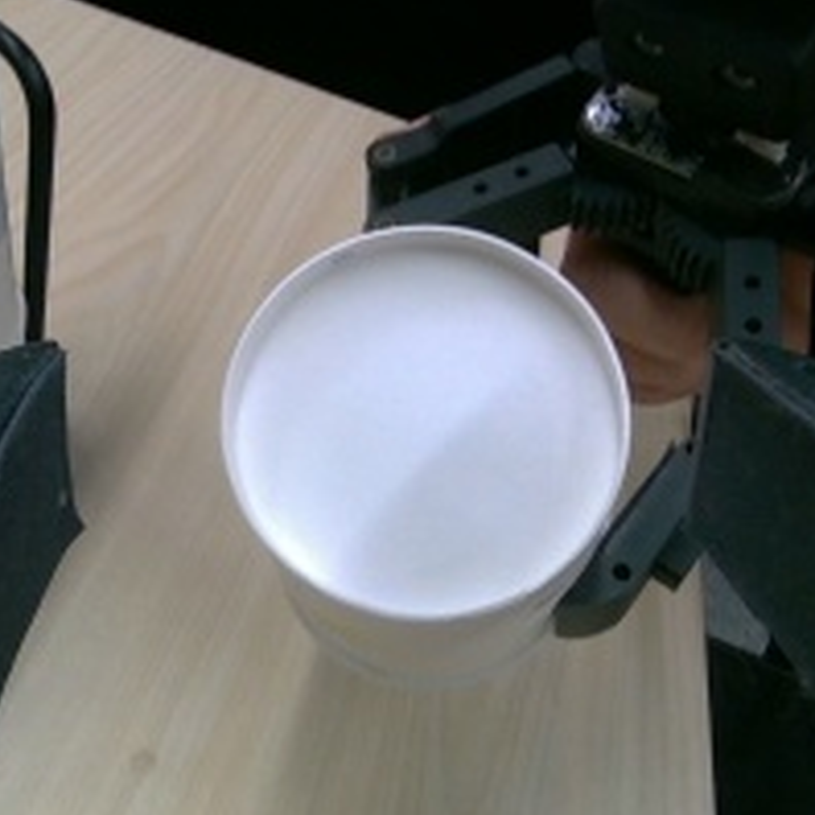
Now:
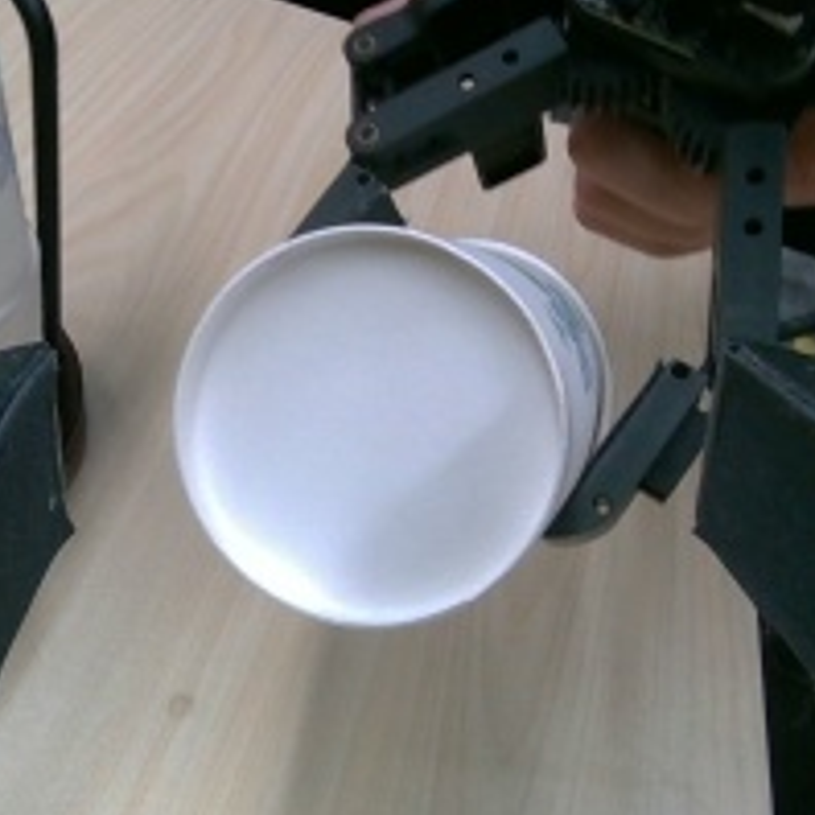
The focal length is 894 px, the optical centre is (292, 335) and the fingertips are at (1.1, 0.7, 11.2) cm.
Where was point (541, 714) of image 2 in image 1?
[497, 781]
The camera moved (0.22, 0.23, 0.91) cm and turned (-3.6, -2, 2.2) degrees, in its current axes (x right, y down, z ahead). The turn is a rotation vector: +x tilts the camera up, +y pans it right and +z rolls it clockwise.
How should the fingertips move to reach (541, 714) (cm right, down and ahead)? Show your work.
Same point in image 1: (497, 781)
Lens distortion: small
Corrected for the turn = (497, 781) rotated by (3.6, 2, -2.2) degrees = (539, 708)
Disparity in y = 708 - 714 = -6 px, too small to triangulate
Depth ≈ 23.4 cm
Right of the camera = (x - centre x) × depth / focal length = (541 - 292) × 23.4 / 894 = 6.5 cm
Down from the camera = (y - centre y) × depth / focal length = (714 - 335) × 23.4 / 894 = 9.9 cm
Offset = (right, down, depth) - fingertips = (6.5, 9.9, 23.4) - (1.1, 0.7, 11.2) = (5.4, 9.2, 12.2) cm
Between the fingers? no
